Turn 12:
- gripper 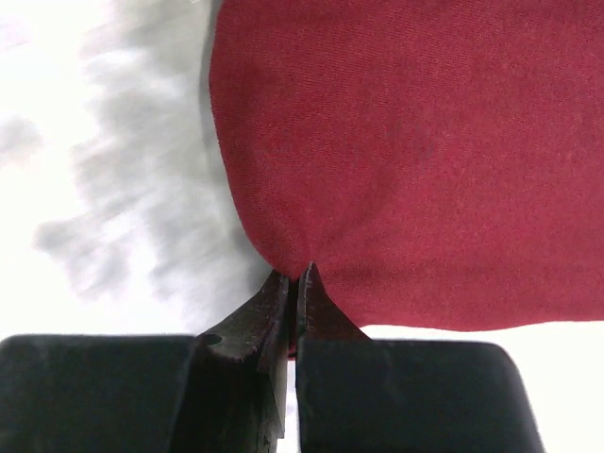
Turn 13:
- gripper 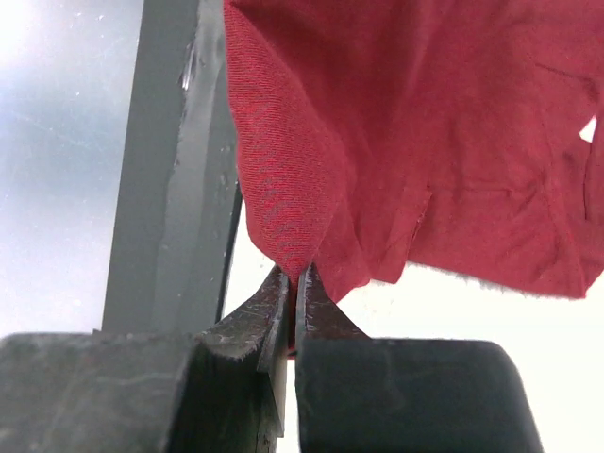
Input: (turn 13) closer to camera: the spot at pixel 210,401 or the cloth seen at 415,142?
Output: The spot at pixel 210,401
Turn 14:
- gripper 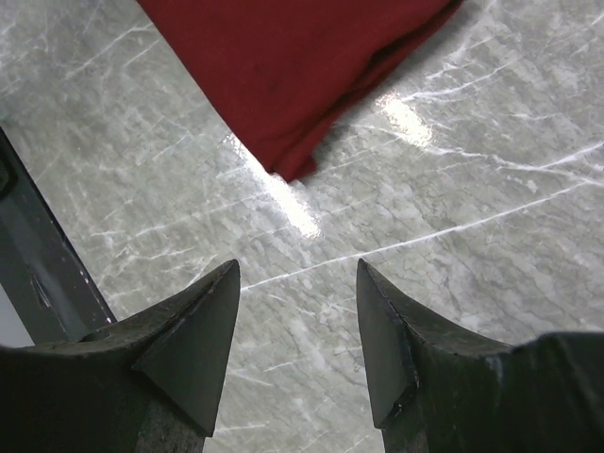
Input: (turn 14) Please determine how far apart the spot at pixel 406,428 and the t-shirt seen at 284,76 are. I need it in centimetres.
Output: Approximately 29.7 cm
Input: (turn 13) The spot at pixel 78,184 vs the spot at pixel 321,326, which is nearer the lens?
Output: The spot at pixel 321,326
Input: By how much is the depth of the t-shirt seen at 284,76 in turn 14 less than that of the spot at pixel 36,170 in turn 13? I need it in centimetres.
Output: 5.6 cm
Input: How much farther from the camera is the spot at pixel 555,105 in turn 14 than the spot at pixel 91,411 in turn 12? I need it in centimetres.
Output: 22.2 cm
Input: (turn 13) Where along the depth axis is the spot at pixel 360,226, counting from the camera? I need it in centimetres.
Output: Approximately 28.0 cm
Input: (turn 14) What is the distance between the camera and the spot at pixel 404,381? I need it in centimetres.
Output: Approximately 7.2 cm
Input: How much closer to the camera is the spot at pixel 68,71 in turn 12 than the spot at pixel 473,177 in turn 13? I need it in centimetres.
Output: 17.3 cm
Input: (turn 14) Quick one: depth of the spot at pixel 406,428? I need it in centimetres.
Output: Approximately 7.1 cm
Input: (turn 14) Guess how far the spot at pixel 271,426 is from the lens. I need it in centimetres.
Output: Approximately 33.7 cm
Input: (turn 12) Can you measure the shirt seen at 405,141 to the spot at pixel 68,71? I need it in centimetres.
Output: Approximately 11.1 cm
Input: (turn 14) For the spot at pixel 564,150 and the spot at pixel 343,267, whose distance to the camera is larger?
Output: The spot at pixel 343,267
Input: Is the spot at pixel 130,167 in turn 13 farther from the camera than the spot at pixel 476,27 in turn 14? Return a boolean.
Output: True
